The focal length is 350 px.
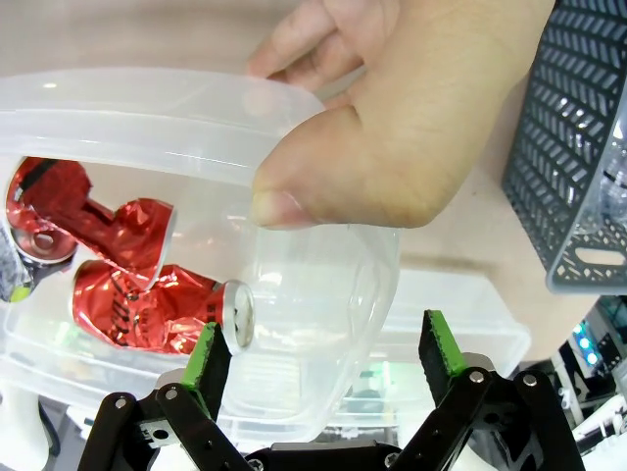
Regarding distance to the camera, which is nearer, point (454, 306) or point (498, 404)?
point (498, 404)

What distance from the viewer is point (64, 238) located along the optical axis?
0.14m

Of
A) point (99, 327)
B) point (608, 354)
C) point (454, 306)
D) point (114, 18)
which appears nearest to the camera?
point (99, 327)

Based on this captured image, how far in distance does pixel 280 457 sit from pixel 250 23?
274 mm

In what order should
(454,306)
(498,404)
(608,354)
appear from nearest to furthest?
(498,404) → (454,306) → (608,354)

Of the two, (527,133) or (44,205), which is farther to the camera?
(527,133)

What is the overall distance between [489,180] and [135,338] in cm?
32.4

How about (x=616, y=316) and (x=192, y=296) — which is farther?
(x=616, y=316)

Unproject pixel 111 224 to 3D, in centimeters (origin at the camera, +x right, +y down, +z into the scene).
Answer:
(-9.7, -0.9, 15.2)

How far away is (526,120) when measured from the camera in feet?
0.84

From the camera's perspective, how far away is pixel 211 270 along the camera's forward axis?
0.36 meters

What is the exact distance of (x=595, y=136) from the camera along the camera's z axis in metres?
0.17

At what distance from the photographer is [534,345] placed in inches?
19.02

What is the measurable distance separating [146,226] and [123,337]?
0.267 feet

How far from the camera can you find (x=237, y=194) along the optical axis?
319mm

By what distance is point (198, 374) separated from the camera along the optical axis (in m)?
0.11

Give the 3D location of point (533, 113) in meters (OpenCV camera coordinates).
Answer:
(0.183, -0.108, 0.244)

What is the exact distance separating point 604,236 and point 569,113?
0.19m

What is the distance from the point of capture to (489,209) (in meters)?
0.33

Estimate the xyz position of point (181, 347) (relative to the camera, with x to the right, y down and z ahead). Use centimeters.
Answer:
(-8.0, 6.4, 20.0)

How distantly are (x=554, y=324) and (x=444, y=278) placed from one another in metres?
0.25

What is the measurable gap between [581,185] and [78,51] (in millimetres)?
413

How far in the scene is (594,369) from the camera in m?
1.46
